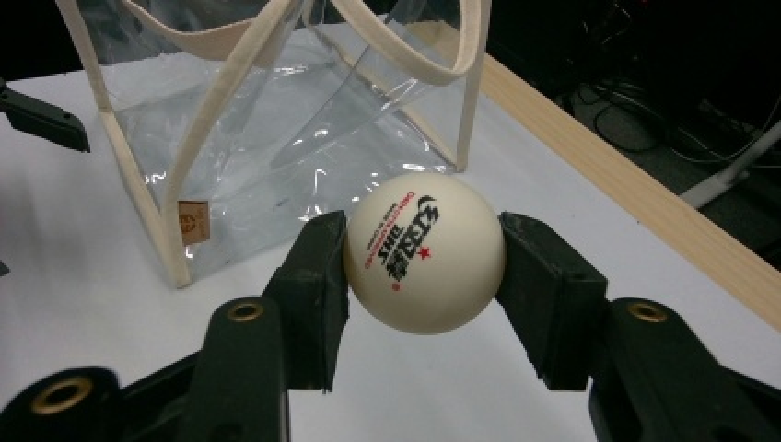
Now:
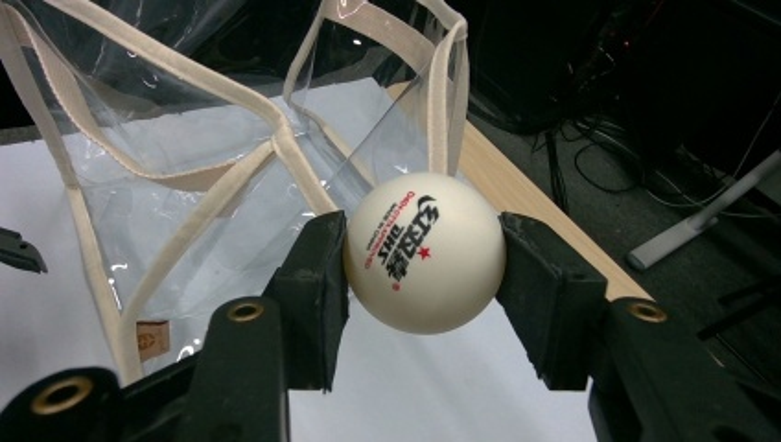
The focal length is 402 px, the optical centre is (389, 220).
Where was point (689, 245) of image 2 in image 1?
[720, 201]
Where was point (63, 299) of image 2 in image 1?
[104, 203]
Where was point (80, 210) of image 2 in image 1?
[113, 129]
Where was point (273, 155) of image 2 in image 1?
out of view
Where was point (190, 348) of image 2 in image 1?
[229, 243]
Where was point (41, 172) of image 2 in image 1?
[74, 99]
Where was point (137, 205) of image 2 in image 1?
[167, 125]
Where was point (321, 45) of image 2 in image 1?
out of view
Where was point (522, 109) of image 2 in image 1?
[537, 74]
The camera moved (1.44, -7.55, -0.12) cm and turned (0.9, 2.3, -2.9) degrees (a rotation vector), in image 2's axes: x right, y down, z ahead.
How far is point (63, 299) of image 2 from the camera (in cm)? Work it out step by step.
In image 1: (104, 203)
Lens distortion: small
With the camera's turn undone = (104, 203) rotated by (-0.9, -2.3, 2.9) degrees = (80, 194)
Parallax in y = 194 - 299 = -105 px
Pixels from centre = 194 - 220 = -26 px
Depth = (focal length × move down - pixels from centre × move ahead) / parallax = (402 × (-7.55) - (-26) × (-0.12)) / (-105) = (-3035.1 - 3.12) / (-105) = -3038.22 / (-105) = 28.9 cm
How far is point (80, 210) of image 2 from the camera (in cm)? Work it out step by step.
In image 1: (113, 129)
Lens distortion: small
With the camera's turn undone = (113, 129) rotated by (-0.9, -2.3, 2.9) degrees = (95, 119)
Parallax in y = 119 - 210 = -91 px
Pixels from centre = 119 - 220 = -101 px
Depth = (focal length × move down - pixels from centre × move ahead) / parallax = (402 × (-7.55) - (-101) × (-0.12)) / (-91) = (-3035.1 - 12.12) / (-91) = -3047.22 / (-91) = 33.5 cm
